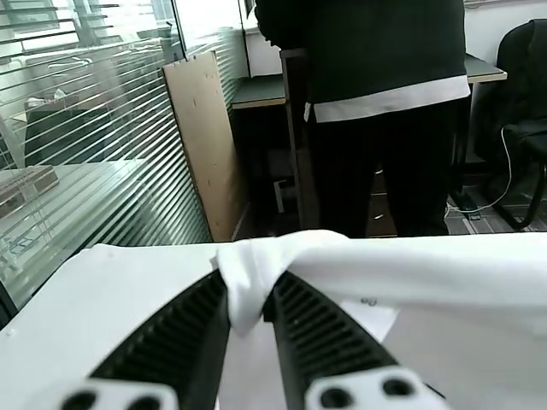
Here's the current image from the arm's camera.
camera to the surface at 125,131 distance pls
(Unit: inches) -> 42.0 in
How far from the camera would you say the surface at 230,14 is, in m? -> 2.185 m
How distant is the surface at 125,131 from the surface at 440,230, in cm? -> 108.4 cm
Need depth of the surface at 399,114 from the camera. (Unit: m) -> 1.118 m
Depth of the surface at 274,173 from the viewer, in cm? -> 238.1 cm
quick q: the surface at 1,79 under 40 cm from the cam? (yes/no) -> no
